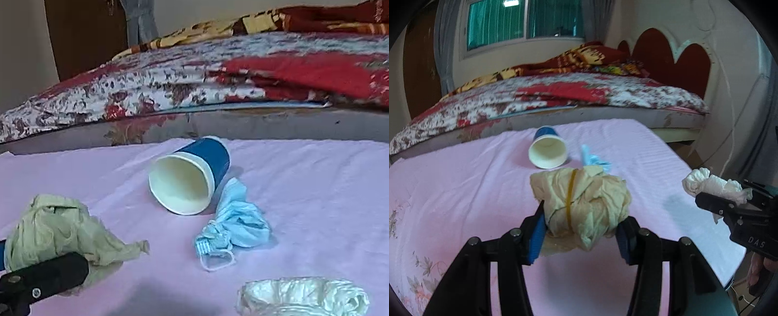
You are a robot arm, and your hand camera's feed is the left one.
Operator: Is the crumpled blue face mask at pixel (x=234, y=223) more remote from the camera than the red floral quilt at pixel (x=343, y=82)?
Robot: no
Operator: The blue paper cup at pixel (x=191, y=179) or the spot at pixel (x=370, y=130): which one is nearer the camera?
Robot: the blue paper cup at pixel (x=191, y=179)
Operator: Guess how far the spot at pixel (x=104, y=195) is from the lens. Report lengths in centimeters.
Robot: 45.1 cm
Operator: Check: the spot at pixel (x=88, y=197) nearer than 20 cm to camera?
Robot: no
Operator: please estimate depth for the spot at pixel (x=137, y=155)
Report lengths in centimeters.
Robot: 54.7 cm
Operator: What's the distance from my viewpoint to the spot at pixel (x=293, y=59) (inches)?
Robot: 23.1 in
